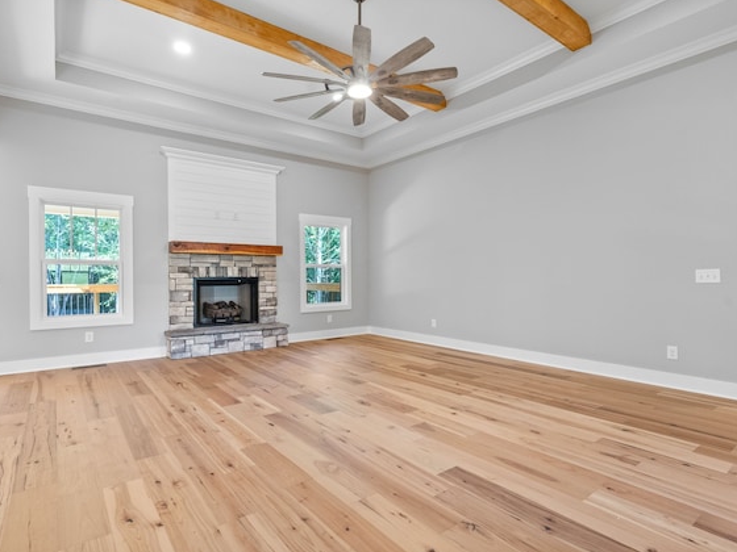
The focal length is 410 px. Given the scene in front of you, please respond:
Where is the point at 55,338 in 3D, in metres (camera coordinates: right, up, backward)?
(-3.63, -0.73, -4.67)

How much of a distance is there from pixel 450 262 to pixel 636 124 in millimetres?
2705

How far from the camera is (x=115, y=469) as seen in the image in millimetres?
2205

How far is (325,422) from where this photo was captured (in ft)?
9.60

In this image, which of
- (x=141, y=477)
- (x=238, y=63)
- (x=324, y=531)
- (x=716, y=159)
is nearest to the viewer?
(x=324, y=531)

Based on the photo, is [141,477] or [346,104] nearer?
[141,477]

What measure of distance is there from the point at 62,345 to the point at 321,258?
375 centimetres

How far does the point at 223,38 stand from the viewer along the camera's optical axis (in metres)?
3.88

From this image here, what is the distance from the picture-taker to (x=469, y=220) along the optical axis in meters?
5.70

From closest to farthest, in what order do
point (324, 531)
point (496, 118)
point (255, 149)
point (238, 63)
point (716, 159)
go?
point (324, 531) → point (716, 159) → point (238, 63) → point (496, 118) → point (255, 149)

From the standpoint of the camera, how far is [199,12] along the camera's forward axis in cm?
328

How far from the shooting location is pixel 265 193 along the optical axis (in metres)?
6.23

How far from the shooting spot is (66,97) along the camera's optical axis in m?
4.52

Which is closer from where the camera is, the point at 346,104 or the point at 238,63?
the point at 238,63

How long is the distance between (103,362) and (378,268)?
14.0 feet

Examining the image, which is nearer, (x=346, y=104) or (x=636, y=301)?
(x=636, y=301)

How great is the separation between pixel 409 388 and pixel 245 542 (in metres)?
2.39

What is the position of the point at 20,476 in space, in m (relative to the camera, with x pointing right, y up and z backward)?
(-1.84, -1.06, -2.13)

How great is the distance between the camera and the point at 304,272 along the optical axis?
6.65 m

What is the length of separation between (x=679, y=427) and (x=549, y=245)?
2.42 meters

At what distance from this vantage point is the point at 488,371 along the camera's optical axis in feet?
14.8

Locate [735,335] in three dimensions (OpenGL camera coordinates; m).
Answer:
(3.11, -0.51, -3.53)

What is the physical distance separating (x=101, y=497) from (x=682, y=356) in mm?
4562
